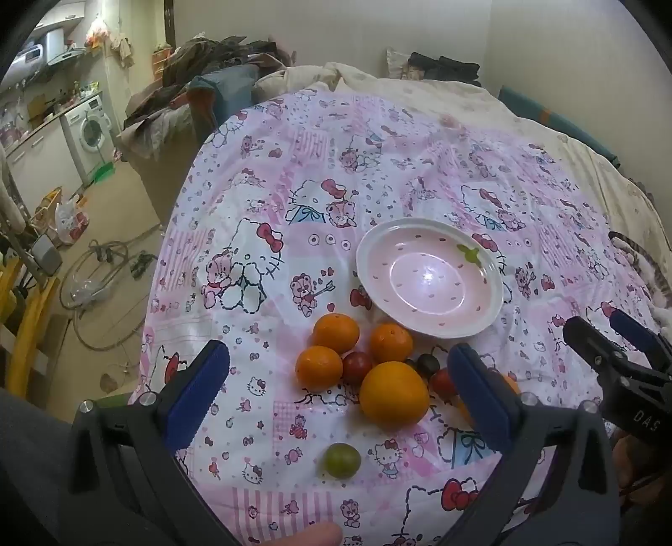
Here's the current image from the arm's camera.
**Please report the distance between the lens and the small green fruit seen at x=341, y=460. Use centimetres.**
The small green fruit seen at x=341, y=460 sits about 16.0 centimetres away.

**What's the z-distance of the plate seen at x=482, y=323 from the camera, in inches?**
It's 10.0 inches away.

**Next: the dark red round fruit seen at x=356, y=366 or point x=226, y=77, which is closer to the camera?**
The dark red round fruit seen at x=356, y=366, it seems.

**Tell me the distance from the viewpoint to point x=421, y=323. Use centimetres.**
I'd say 26.9 centimetres.

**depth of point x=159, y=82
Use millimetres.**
It's roughly 602 millimetres from the lens.

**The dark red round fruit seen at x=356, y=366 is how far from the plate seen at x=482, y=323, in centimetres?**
15.1 centimetres

